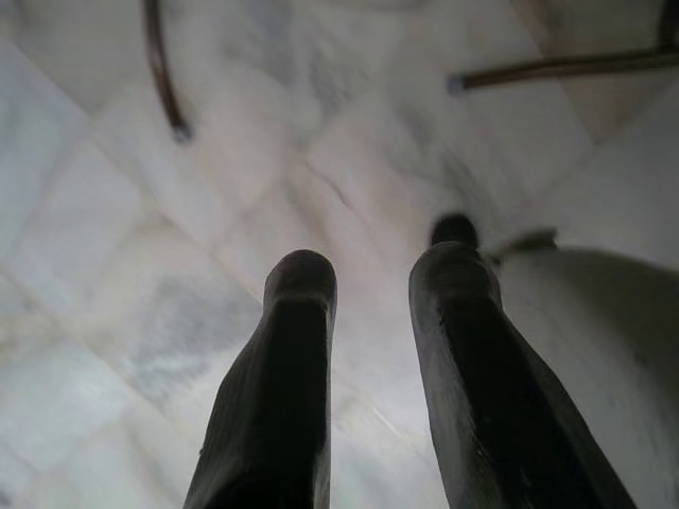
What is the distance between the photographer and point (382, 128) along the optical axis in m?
0.568

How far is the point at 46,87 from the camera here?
1.943 ft

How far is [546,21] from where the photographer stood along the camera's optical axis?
0.538m

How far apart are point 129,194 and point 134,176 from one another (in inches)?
1.02

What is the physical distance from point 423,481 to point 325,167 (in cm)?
45.2

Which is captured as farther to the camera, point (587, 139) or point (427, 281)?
point (587, 139)

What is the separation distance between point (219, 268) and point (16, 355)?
34.1 cm

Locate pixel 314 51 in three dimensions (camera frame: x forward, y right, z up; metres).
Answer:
(0.566, -0.039, 0.265)

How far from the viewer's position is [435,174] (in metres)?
0.566

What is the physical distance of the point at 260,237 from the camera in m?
0.591

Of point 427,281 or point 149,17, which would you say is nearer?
point 427,281

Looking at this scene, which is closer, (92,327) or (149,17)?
(149,17)

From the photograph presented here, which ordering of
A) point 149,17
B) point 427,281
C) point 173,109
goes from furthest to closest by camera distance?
point 173,109
point 149,17
point 427,281

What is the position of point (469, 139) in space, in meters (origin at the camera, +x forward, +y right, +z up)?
(0.558, 0.162, 0.147)

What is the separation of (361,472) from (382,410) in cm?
9.4

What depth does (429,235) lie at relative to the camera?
573 mm

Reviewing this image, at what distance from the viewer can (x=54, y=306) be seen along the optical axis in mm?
622

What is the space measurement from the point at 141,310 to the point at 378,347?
1.110 ft

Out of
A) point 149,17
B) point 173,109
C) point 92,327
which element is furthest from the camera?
point 92,327

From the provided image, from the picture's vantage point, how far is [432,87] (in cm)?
55.7

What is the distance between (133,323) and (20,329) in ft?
0.574

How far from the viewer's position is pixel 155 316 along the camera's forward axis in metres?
0.611

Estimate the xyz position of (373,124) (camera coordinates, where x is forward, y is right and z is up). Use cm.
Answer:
(56.8, 3.9, 16.9)
